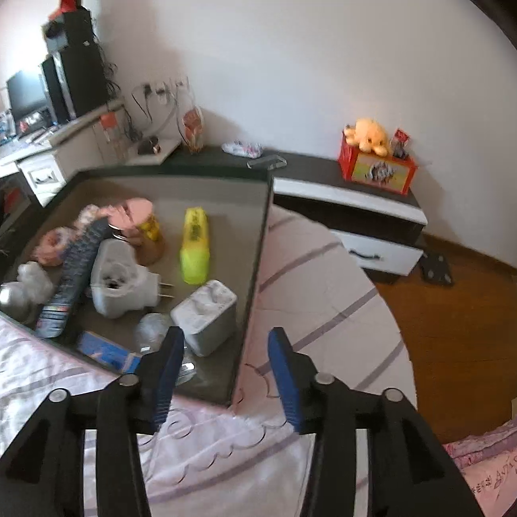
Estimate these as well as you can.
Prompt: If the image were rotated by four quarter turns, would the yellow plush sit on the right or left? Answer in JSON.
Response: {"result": "right"}

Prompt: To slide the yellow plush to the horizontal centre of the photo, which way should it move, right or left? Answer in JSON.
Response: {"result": "left"}

